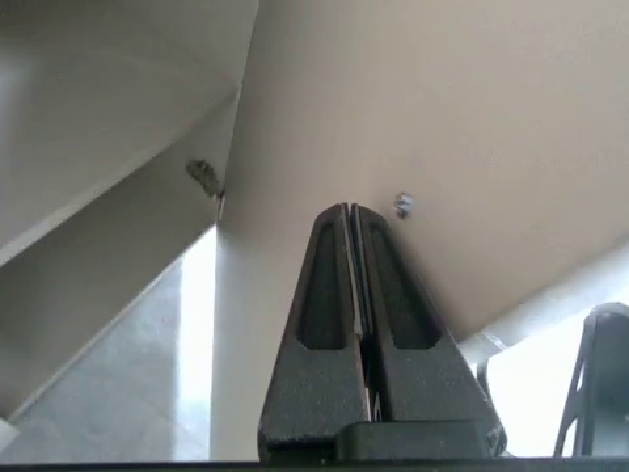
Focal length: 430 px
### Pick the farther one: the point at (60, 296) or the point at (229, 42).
the point at (60, 296)

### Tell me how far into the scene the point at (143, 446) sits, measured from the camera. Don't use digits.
sixty centimetres

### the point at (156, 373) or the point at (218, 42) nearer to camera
the point at (218, 42)

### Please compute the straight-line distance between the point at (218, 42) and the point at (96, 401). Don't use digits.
fifty-two centimetres

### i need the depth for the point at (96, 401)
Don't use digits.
sixty-two centimetres

